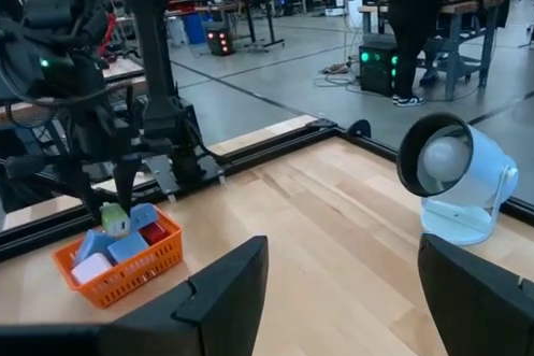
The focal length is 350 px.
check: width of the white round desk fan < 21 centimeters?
yep
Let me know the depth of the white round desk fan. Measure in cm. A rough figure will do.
Roughly 44 centimeters.
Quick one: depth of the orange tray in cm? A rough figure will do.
Looks like 48 centimeters.
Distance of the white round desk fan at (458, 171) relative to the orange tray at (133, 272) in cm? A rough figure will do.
I get 45 centimeters.
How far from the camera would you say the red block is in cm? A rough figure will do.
Roughly 53 centimeters from the viewpoint.
